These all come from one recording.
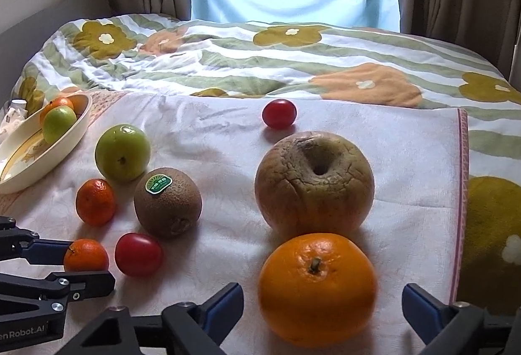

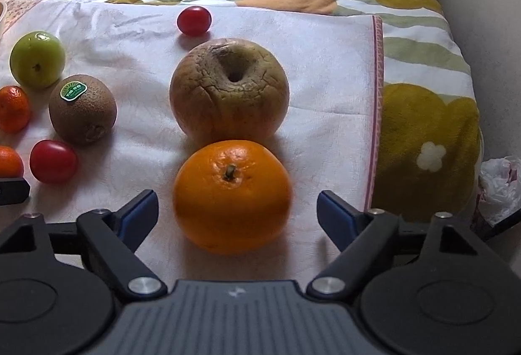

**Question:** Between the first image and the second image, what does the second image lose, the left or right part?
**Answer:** Left

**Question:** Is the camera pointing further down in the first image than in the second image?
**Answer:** No

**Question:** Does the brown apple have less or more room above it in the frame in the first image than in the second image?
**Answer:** More

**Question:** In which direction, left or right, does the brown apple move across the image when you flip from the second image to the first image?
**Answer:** Right

